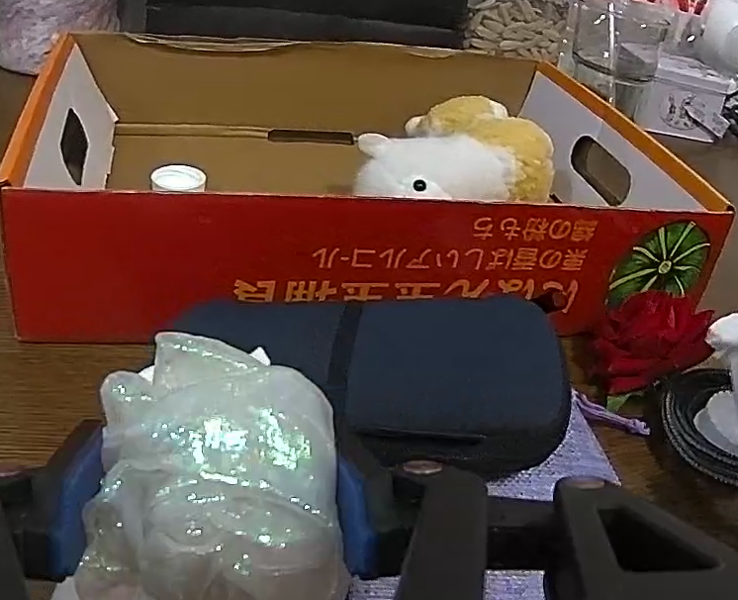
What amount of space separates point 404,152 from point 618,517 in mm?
311

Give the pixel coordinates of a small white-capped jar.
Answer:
[179,179]

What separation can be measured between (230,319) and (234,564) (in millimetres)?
157

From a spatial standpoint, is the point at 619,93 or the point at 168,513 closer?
the point at 168,513

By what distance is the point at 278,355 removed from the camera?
0.788 feet

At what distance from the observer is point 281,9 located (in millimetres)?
561

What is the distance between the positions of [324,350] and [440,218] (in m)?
0.078

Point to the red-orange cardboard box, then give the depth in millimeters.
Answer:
(321,276), 290 millimeters

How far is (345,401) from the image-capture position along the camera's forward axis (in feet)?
0.740

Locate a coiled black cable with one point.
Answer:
[706,435]

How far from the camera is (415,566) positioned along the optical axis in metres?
0.081

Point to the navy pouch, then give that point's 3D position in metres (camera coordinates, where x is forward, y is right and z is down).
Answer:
[429,375], at (0.233, 0.020, 0.024)

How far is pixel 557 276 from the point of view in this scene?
321 mm

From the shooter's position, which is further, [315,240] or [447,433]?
[315,240]

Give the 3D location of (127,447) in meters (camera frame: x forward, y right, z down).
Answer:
(0.122, -0.041, 0.026)

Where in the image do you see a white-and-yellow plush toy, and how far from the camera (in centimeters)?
(459, 167), 38.5 centimeters

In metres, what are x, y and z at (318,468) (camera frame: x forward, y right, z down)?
(0.126, -0.008, 0.029)

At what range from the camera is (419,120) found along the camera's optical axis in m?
0.473

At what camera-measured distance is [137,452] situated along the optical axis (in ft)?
0.397

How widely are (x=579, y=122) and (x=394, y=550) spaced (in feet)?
1.356

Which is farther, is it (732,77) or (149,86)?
(732,77)

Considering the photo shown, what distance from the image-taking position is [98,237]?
0.844 ft
